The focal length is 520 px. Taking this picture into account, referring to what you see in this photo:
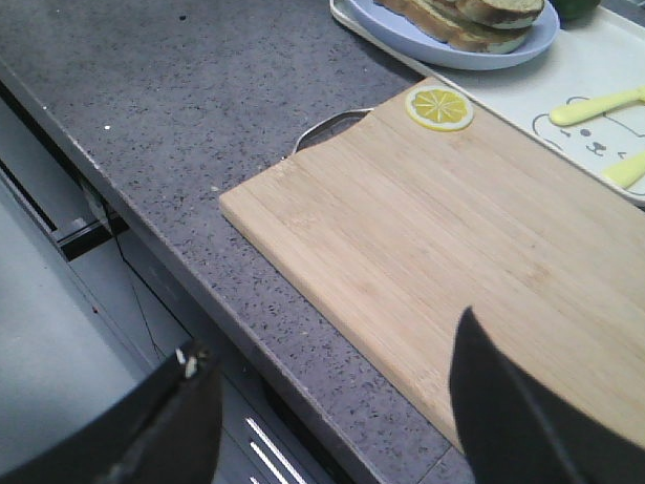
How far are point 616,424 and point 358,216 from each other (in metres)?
0.19

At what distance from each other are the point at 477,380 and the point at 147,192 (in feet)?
1.07

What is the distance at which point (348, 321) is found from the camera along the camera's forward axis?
0.31 metres

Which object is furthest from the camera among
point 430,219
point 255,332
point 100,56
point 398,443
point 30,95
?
point 100,56

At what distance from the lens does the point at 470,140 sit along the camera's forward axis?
41.9 centimetres

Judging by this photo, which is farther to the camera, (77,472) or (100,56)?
(100,56)

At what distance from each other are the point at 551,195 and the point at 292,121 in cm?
21.4

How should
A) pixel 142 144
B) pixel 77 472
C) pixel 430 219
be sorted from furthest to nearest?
pixel 142 144
pixel 430 219
pixel 77 472

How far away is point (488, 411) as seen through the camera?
0.303 feet

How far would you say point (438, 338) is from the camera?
1.008 ft

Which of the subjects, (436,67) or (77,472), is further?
(436,67)

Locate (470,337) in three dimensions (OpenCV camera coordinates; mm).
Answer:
(31, 20, 110)

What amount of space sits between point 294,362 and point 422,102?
0.825 ft

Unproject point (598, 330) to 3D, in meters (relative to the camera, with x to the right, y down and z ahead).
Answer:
(0.169, 0.054, 0.321)

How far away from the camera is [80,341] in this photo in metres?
1.19

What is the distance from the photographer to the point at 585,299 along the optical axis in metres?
0.33

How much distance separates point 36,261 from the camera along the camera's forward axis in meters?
1.30

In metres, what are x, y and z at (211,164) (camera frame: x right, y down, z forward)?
(-0.086, -0.060, 0.398)

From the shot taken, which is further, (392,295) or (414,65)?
(414,65)

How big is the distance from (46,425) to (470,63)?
1.07 metres

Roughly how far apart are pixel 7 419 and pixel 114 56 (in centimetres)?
92.9

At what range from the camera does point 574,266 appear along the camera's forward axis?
0.35 m

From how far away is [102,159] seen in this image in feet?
1.28
